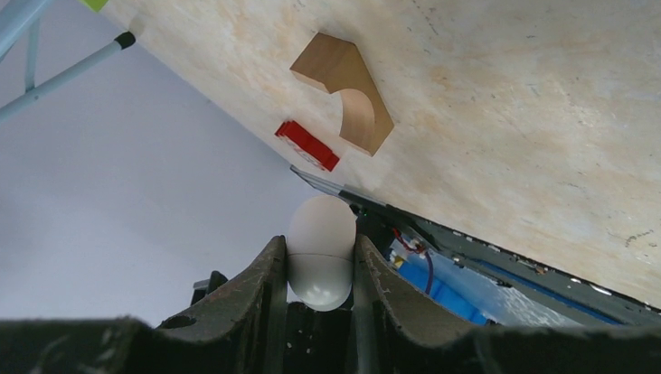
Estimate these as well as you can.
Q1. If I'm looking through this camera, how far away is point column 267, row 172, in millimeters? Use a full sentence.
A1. By my estimate, point column 267, row 172 is 803 mm from the camera.

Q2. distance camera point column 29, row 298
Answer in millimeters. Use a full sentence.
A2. The distance between the lens and point column 29, row 298 is 651 mm.

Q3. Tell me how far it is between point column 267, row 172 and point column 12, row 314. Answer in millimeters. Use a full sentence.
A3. distance from point column 267, row 172 to point column 12, row 314 is roughly 488 mm

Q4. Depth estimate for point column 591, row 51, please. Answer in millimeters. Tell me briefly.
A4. Point column 591, row 51 sits 103 mm from the camera.

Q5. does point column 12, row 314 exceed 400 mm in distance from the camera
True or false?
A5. True

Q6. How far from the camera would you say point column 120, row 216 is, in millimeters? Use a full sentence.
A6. The z-distance from the camera to point column 120, row 216 is 693 mm.

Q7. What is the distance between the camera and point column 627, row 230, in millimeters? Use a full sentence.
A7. Point column 627, row 230 appears at a camera distance of 176 mm.

